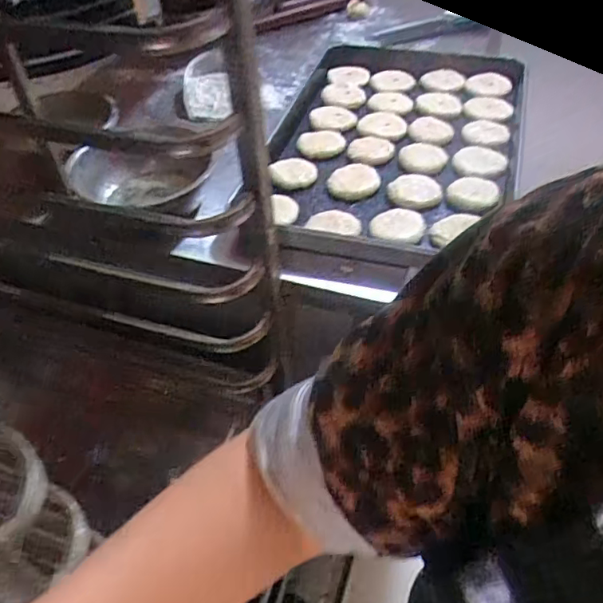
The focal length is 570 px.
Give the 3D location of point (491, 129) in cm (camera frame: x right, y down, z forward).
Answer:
(33.5, -30.3, 99.9)

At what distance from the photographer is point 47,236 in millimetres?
827

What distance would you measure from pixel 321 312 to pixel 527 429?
2.042ft

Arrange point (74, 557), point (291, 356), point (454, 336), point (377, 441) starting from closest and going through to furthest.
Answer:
point (454, 336), point (377, 441), point (74, 557), point (291, 356)

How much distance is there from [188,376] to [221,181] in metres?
0.32

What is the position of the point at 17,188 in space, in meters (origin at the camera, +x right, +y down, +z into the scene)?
(-0.371, -0.147, 0.739)

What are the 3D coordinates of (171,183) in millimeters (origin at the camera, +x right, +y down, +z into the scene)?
(-218, -199, 955)

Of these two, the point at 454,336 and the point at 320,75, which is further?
the point at 320,75

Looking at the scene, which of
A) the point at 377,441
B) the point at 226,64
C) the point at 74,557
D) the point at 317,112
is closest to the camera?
the point at 377,441

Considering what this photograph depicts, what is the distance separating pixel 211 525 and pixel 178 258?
1.833 ft

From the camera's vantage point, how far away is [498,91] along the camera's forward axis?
108.7cm

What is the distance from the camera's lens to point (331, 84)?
114.9cm

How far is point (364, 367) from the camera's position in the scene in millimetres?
294

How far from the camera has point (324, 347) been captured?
90.6 centimetres

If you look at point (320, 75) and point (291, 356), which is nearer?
point (291, 356)

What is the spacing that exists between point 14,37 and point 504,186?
2.299 feet

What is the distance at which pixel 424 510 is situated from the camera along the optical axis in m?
0.27

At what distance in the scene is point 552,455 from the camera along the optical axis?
0.729 feet

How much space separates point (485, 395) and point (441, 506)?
6.7 cm

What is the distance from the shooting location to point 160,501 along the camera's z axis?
1.131 ft

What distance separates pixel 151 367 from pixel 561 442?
79.1cm

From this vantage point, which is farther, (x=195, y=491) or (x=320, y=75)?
(x=320, y=75)

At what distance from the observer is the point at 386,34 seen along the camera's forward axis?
1453 mm
